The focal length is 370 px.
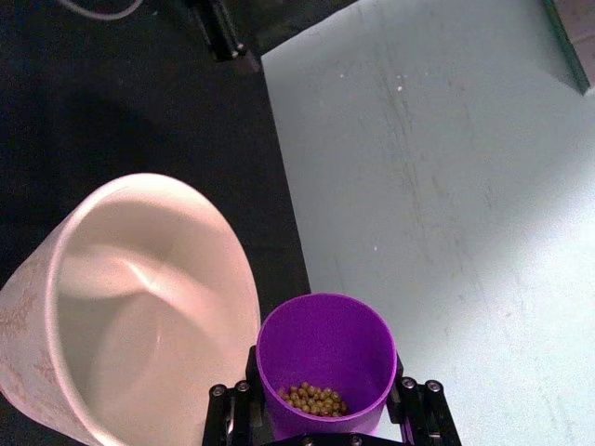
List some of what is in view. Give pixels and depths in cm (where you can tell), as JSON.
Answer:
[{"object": "mung beans", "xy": [314, 400]}, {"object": "bowl", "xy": [66, 280]}, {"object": "cup", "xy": [324, 347], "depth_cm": 16.7}]

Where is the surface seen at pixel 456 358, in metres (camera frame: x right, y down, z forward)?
(0.303, 0.256, 0.691)

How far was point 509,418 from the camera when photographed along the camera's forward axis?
646 millimetres

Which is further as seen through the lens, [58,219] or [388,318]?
[388,318]

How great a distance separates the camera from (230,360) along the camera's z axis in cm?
21.9

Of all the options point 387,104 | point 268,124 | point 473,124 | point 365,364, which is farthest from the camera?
point 387,104

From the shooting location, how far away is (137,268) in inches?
9.22

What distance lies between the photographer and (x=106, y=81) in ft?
0.913

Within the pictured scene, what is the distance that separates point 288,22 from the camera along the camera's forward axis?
799mm

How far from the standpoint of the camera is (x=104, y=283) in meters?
0.212

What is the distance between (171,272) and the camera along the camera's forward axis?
0.793 feet

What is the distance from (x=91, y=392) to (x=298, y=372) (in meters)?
0.112

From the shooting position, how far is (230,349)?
0.732 feet

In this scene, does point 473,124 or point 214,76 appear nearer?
point 214,76

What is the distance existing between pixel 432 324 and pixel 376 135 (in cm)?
41.1

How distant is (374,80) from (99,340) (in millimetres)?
773

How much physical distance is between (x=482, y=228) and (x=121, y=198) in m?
0.677

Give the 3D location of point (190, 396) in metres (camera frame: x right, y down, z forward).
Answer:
(-0.062, 0.100, 0.210)
